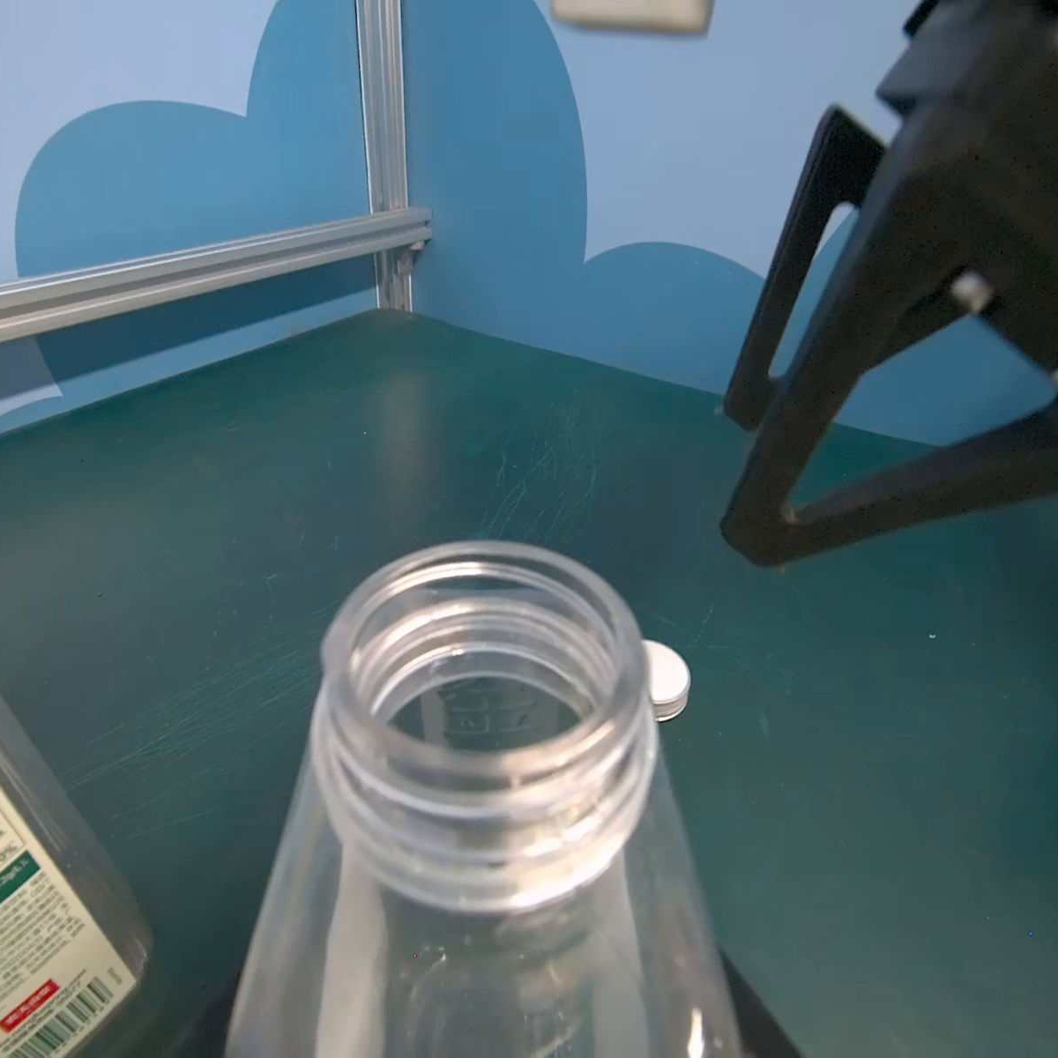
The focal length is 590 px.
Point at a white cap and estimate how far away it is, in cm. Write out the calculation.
Location: (670, 674)
Endpoints: (665, 645), (673, 717)
Size in the image = √((673 - 665)² + (717 - 645)²) = 72 px
Actual size ≈ 3.3 cm
Depth = focal length × actual size / size in the image = 590 × 3.3 / 72 = 27.0 cm
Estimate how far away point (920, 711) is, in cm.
27.5
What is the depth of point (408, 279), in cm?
70.9
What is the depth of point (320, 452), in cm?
43.2
